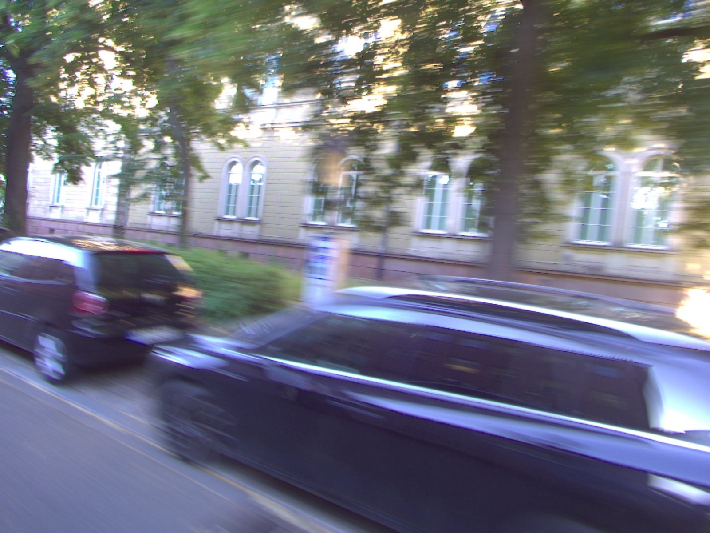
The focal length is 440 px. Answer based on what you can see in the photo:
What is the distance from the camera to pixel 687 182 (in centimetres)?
411

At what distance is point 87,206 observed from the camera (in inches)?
1249

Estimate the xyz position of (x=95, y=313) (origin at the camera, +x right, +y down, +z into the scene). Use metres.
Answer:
(-2.62, 0.46, 4.43)

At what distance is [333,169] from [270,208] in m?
18.1

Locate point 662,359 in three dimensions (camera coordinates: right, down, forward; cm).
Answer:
(137, 40, 192)

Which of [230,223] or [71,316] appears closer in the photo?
[71,316]

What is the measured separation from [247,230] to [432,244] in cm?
1101

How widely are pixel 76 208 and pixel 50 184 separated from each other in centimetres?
404

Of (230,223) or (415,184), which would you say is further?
(230,223)

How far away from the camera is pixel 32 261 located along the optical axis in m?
4.94

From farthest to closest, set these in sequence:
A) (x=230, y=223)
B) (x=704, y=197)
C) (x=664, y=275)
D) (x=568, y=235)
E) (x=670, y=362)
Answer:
(x=230, y=223) → (x=568, y=235) → (x=664, y=275) → (x=704, y=197) → (x=670, y=362)

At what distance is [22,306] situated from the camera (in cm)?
484

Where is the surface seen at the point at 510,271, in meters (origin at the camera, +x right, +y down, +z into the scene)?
(2.17, 0.07, 6.09)

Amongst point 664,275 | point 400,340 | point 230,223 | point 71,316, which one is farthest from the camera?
point 230,223

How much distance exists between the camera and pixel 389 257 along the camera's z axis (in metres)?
20.1

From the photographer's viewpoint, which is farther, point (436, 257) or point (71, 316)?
point (436, 257)

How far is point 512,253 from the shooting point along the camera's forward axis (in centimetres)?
609

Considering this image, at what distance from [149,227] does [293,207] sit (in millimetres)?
11630

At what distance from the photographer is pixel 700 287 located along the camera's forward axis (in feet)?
47.3

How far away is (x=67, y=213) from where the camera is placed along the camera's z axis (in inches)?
1299

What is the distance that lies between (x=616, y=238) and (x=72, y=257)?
55.3 feet

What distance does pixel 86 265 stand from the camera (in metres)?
4.52

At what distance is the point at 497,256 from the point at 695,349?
423 cm
